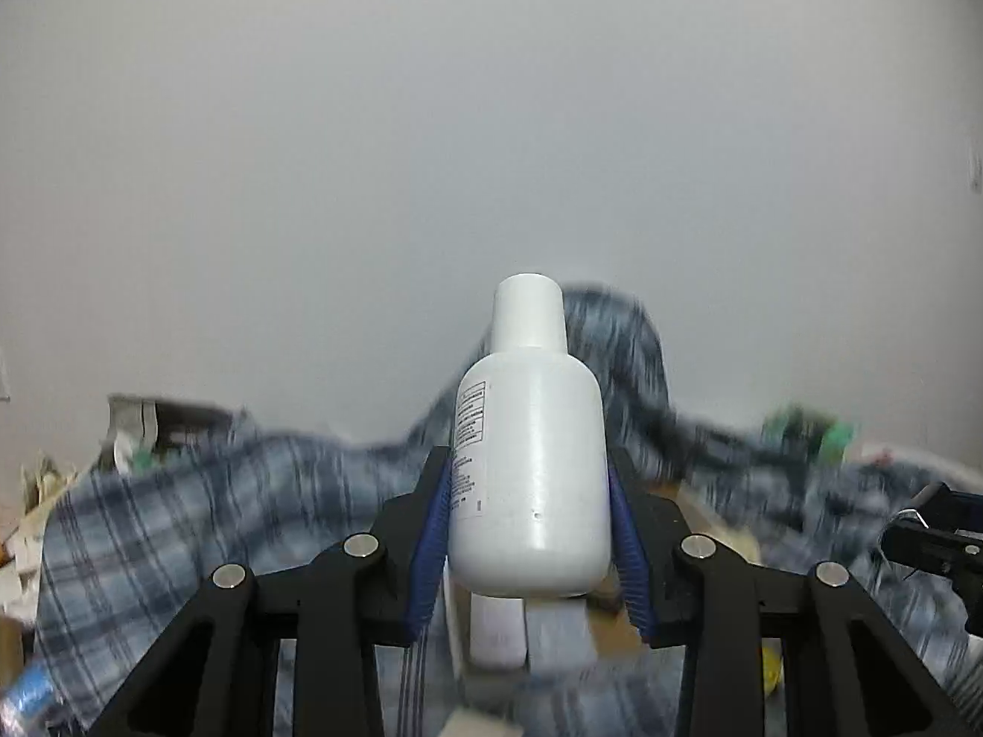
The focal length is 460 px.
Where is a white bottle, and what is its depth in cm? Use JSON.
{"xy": [531, 454], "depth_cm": 10.1}
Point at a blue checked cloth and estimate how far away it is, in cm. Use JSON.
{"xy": [258, 514], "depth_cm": 32.0}
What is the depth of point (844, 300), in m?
0.628
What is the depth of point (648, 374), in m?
0.428
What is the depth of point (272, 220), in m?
0.446
